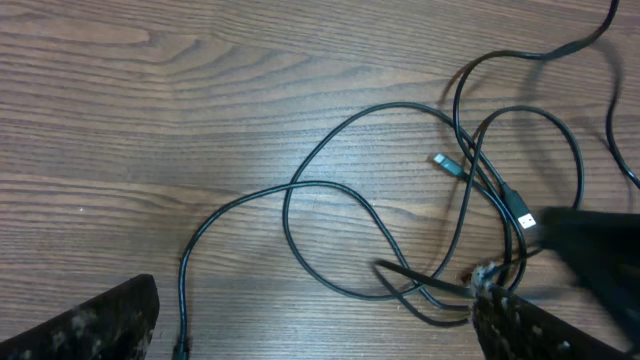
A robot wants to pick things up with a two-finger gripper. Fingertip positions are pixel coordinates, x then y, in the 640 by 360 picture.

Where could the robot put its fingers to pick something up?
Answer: [[499, 215], [526, 195]]

